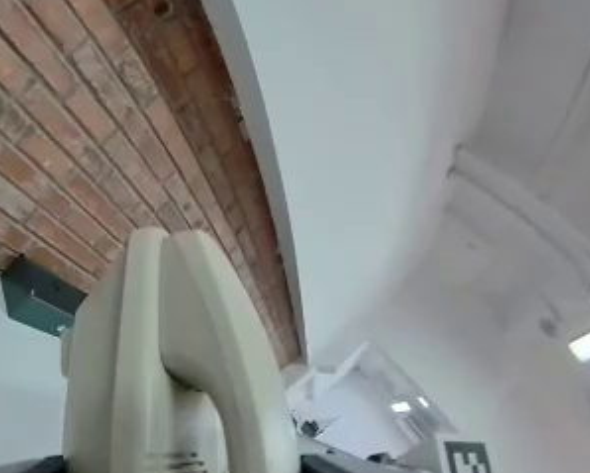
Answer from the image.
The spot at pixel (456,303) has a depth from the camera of 3.31 m.
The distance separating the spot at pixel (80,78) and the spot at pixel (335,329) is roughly 2.50 m.
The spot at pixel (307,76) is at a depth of 0.69 m.
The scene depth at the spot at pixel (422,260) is 3.54 m.
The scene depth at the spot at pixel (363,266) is 1.94 m.
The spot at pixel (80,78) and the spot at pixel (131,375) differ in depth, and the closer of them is the spot at pixel (131,375).
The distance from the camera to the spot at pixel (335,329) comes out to 2.57 m.
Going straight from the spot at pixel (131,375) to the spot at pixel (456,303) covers 3.77 m.
